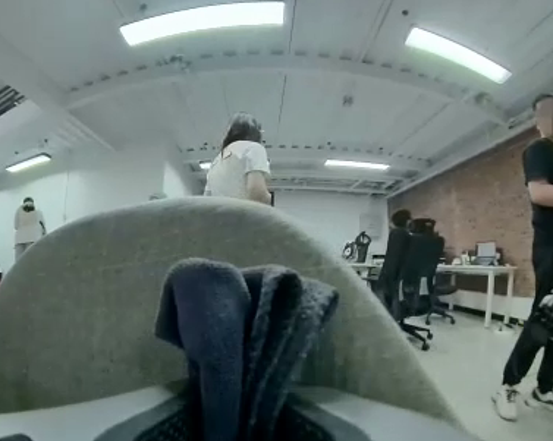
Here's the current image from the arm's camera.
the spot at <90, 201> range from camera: 2.91 metres
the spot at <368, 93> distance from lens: 2.77 metres
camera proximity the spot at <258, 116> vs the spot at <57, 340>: the spot at <57, 340>
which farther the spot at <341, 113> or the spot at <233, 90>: the spot at <341, 113>
